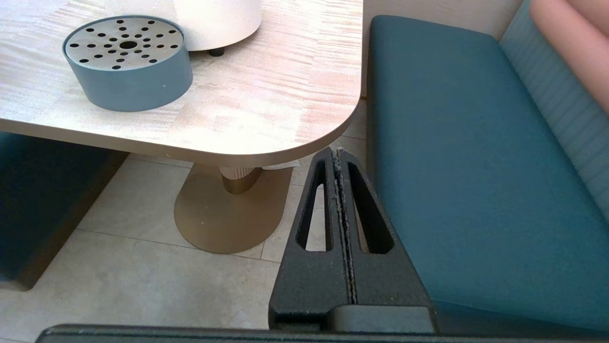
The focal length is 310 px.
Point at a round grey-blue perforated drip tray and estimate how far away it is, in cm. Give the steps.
Location: (125, 53)
Opposite edges: (76, 76), (185, 49)
Size in the image = √((185 − 76)² + (76 − 49)²) = 112 px
Physical size ≈ 10.9 cm
Distance from the camera = focal length × physical size / size in the image = 310 × 10.9 / 112 = 30.2 cm
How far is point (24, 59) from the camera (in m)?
0.372
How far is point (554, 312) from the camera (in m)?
0.566
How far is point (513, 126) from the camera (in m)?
0.885
